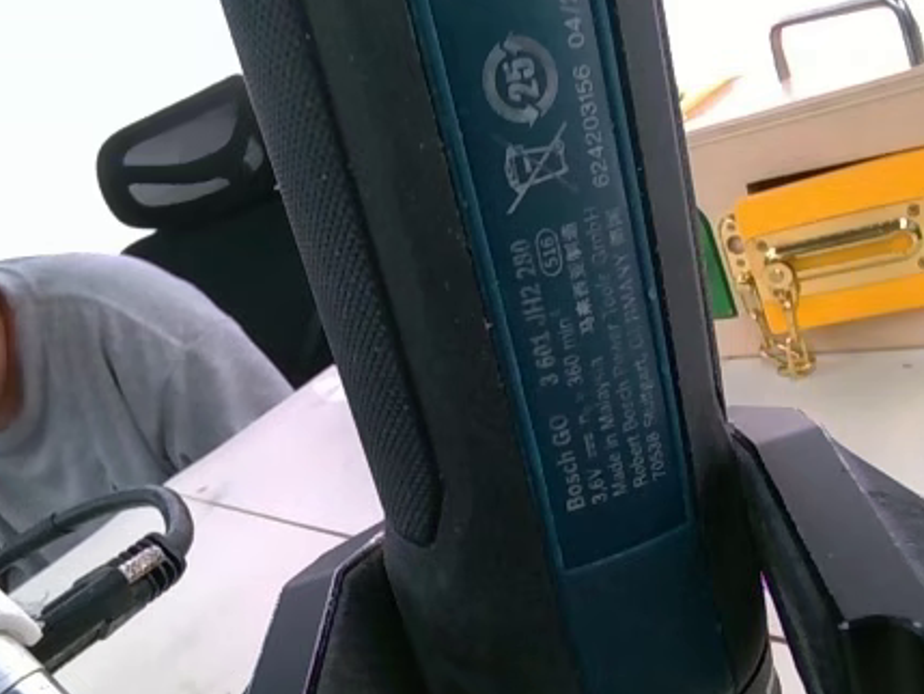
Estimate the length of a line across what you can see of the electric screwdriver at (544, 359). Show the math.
Physical span ≈ 3.0 cm
Edge pixels: (352, 406), (710, 320)
Span in pixels = √((710 − 352)² + (406 − 320)²) = 368 px
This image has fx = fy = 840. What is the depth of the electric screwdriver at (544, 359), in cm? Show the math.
Distance = focal length × physical span ÷ span in pixels = 840 × 3.0 ÷ 368 = 6.8 cm
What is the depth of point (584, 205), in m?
0.061
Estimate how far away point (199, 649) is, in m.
0.367
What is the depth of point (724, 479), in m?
0.075
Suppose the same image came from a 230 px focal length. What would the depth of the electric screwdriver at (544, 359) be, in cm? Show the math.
Distance = focal length × physical span ÷ span in pixels = 230 × 3.0 ÷ 368 = 1.9 cm
